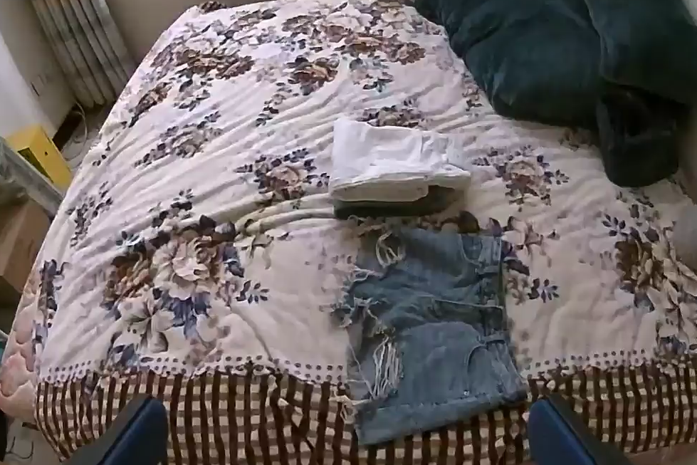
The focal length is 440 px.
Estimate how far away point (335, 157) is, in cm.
94.9
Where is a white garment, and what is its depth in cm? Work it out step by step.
Location: (377, 164)
Edge pixels: (331, 158), (466, 168)
Apparent size = √((466 - 331)² + (168 - 158)²) = 135 px
Real size ≈ 30.5 cm
Distance = focal length · real size / apparent size = 440 · 30.5 / 135 = 99.4 cm
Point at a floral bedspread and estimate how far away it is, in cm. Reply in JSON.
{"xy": [195, 261], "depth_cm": 94.3}
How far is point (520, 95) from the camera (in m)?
1.08
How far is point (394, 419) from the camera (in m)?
0.71
